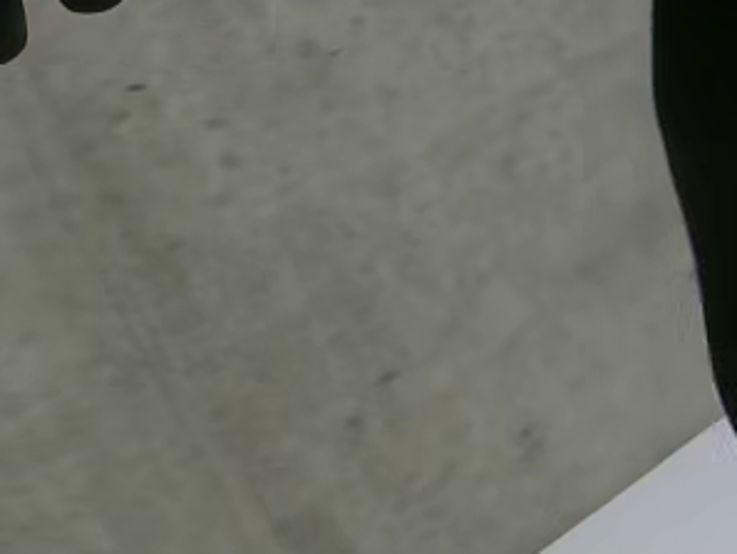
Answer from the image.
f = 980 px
Operator: Can you estimate how far the spot at (x=460, y=448) is from the spot at (x=537, y=478)?
Options: 10.2 centimetres | 6.7 centimetres | 15.7 centimetres
Robot: 6.7 centimetres
Operator: Camera distance of the spot at (x=98, y=341)?
Options: 61.8 centimetres | 38.3 centimetres
Robot: 61.8 centimetres
Operator: What's the length of the vector from the spot at (x=606, y=219) to the spot at (x=634, y=254)?
Options: 3.6 centimetres | 5.0 centimetres
Robot: 3.6 centimetres
Operator: I want to know how far the spot at (x=606, y=219) is from the camera.
Options: 47.6 centimetres | 79.1 centimetres
Robot: 79.1 centimetres
Operator: Give the depth of the spot at (x=16, y=366) relative to the camera.
Options: 28.5 centimetres | 59.5 centimetres | 258.3 centimetres | 123.9 centimetres
Robot: 59.5 centimetres
Operator: Measure how far the spot at (x=16, y=366) and the spot at (x=601, y=157) are from each other.
Options: 47.8 centimetres | 24.3 centimetres | 12.4 centimetres | 93.9 centimetres
Robot: 47.8 centimetres
Operator: What depth does the camera see the spot at (x=460, y=448) at?
Options: 101.2 centimetres | 70.6 centimetres
Robot: 70.6 centimetres
